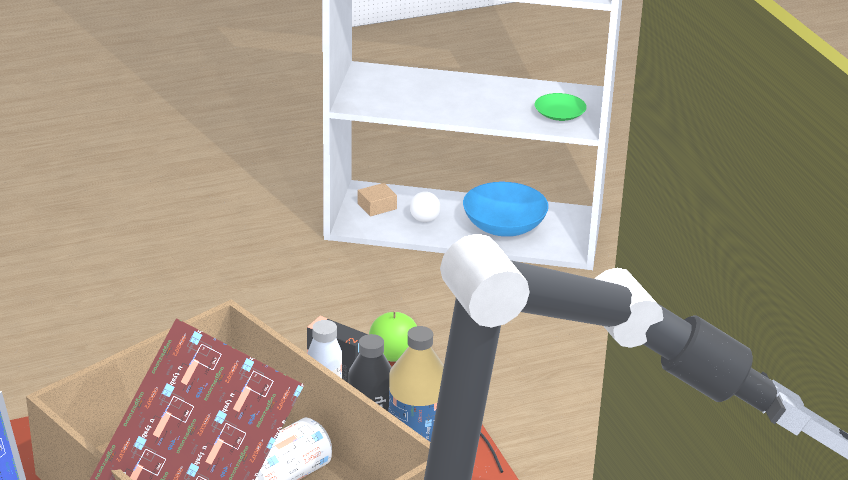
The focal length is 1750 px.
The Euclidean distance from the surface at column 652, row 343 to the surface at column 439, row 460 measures 0.30 m.
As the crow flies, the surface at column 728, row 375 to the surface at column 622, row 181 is 2.22 m.
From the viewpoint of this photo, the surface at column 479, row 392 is 1.57 m away.
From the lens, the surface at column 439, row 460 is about 1.61 m away.
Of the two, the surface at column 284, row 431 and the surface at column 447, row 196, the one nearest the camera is the surface at column 284, row 431.
